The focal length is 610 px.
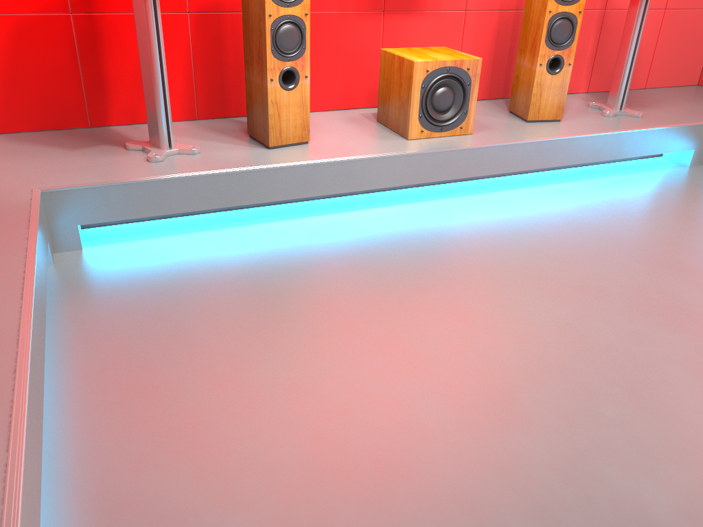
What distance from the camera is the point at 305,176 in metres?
2.55

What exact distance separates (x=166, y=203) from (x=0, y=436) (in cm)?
137

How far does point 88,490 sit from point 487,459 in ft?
2.96

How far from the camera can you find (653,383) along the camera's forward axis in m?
1.72

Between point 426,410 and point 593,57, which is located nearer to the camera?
point 426,410

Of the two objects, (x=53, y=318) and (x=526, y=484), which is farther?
(x=53, y=318)

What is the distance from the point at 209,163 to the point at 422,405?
1.40 metres

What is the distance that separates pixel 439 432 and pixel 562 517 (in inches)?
13.4

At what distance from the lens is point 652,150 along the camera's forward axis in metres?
3.29

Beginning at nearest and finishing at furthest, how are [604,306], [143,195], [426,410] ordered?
[426,410]
[604,306]
[143,195]

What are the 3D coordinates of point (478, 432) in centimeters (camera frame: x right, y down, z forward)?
(32, 42, 152)

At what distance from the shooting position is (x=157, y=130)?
8.27 feet

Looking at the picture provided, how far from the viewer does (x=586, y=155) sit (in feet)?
10.2

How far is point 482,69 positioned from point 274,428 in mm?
2742

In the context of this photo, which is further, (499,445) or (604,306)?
(604,306)

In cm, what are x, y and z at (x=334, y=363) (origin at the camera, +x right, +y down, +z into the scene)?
(-5, 29, 175)

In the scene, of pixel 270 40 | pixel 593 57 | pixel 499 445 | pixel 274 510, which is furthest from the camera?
pixel 593 57

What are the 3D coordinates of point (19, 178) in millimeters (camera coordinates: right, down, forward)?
(-1234, -318, 2264)

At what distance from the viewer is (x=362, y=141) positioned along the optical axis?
283cm

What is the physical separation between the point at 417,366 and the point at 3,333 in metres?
1.06

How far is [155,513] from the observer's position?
50.2 inches

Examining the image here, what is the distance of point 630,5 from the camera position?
10.8ft

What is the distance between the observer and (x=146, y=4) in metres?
2.28
